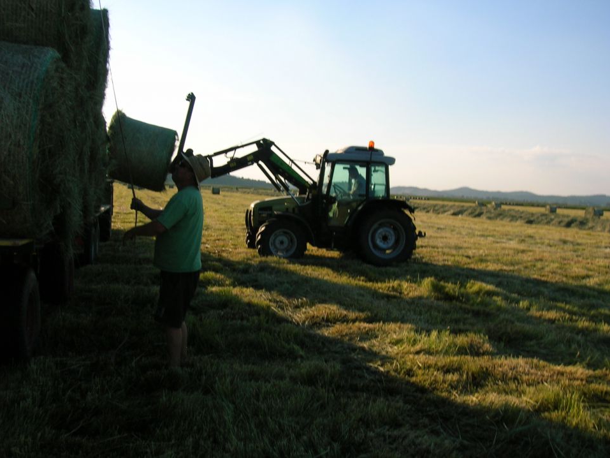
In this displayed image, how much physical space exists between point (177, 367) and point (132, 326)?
124cm

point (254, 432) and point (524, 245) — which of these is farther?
point (524, 245)

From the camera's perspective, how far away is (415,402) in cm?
378

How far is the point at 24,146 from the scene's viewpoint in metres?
3.63

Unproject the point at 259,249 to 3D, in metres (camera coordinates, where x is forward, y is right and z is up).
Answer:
(9.95, -0.84, -0.38)

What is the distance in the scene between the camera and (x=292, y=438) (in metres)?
3.05

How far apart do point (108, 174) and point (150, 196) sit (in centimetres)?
2968

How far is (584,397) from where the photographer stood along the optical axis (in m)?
3.98

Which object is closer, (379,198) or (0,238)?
(0,238)

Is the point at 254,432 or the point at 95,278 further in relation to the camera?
the point at 95,278

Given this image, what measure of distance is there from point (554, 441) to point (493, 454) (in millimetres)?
414

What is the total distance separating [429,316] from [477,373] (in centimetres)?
180

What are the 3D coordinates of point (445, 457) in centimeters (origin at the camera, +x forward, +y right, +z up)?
(302, 78, -127)

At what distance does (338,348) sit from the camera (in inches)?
192

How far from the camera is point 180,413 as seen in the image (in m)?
3.26

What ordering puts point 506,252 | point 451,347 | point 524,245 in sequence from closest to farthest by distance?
point 451,347 < point 506,252 < point 524,245

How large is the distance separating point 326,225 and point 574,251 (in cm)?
822

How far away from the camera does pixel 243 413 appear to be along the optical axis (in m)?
3.34

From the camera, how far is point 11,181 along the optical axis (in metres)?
3.60

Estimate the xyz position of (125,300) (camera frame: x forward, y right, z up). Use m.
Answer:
(5.92, -1.96, -0.77)

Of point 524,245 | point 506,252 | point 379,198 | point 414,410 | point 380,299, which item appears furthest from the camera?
point 524,245

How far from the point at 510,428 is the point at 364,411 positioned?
908mm

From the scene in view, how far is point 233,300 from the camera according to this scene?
245 inches
